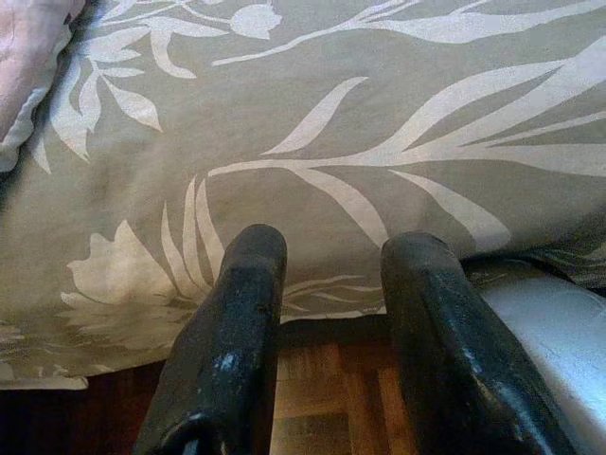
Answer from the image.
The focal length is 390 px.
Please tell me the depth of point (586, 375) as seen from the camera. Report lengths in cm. Looks like 13.8 centimetres.
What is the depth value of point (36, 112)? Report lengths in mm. Roughly 194 millimetres.
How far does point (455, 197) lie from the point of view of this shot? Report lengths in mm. Approximately 171 millimetres.
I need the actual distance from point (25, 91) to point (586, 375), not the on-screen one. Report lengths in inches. About 10.8 inches apart.
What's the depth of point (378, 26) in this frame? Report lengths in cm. 18.1 centimetres or so.
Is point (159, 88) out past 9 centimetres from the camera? Yes.
